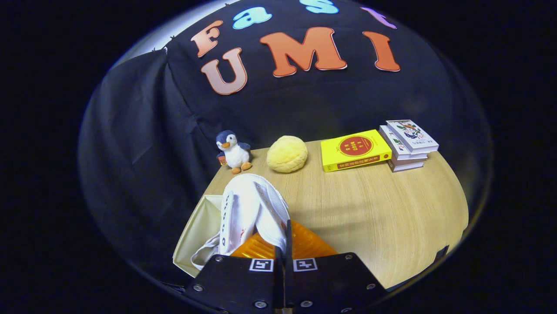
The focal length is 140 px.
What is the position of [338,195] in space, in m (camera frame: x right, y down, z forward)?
(0.179, 0.122, 0.428)

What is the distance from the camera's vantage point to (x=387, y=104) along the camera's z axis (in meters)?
0.526

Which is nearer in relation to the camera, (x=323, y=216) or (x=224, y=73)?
(x=323, y=216)

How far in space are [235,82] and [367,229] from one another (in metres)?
0.950

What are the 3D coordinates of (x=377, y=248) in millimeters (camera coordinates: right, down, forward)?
(245, 256, 242)

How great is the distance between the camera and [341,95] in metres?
0.581

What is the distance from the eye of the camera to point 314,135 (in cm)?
78.0

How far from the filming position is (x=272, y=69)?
0.567 meters

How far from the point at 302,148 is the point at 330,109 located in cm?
31.6

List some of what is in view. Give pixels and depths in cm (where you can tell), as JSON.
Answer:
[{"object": "wooden table", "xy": [383, 205], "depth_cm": 33.6}, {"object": "penguin plush", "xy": [233, 151], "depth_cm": 64.4}, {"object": "yellow book", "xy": [354, 150], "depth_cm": 50.1}, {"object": "white lace-up shoe", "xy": [249, 205]}, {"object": "cream storage box", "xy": [195, 230], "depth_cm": 28.9}, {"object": "round yellow plush", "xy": [287, 154], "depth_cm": 52.6}]

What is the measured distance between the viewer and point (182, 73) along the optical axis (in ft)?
2.009

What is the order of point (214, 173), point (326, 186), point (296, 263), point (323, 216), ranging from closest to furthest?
1. point (296, 263)
2. point (323, 216)
3. point (326, 186)
4. point (214, 173)

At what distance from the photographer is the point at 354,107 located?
0.601 metres

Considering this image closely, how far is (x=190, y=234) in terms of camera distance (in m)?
0.271

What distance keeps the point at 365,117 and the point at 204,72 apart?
3.237 ft

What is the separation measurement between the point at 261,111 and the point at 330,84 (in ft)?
1.360

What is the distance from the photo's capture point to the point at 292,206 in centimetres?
45.2

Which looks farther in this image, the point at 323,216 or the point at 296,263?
the point at 323,216
